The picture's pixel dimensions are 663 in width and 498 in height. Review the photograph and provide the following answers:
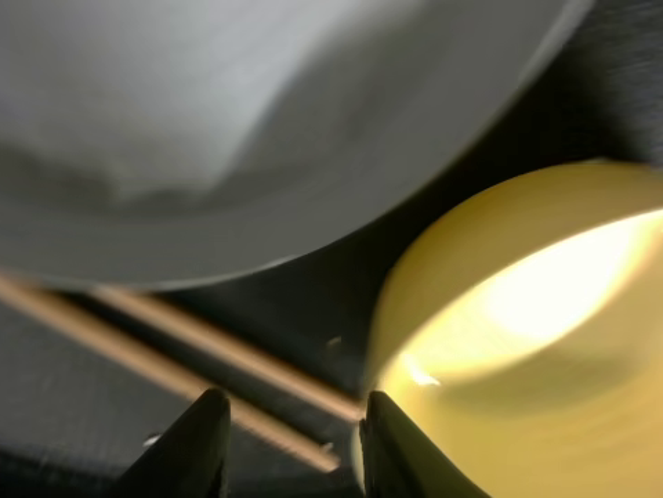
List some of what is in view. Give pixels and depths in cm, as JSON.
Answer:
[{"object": "chopsticks", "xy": [200, 345], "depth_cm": 14.1}, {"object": "plate", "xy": [200, 112], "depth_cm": 10.2}]

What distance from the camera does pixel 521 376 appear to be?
0.16 metres

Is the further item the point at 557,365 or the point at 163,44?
the point at 557,365

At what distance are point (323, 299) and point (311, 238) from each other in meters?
0.04

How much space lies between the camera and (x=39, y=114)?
97 millimetres

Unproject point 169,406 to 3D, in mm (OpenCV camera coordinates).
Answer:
(-58, 56, 155)

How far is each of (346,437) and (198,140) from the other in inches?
5.10

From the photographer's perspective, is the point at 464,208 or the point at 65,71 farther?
the point at 464,208

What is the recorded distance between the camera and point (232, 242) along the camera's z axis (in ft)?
0.36

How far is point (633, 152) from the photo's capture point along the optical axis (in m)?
0.12

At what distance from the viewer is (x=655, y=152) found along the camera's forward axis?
4.94 inches

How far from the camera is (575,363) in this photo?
157 millimetres

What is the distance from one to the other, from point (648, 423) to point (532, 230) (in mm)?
94

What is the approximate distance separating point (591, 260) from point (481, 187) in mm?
45

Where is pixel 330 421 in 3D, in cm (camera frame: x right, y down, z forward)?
(-0.1, 6.5, 17.1)

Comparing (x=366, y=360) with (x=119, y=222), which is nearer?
(x=119, y=222)

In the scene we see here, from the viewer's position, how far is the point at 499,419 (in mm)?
157

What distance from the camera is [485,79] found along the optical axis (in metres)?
0.10
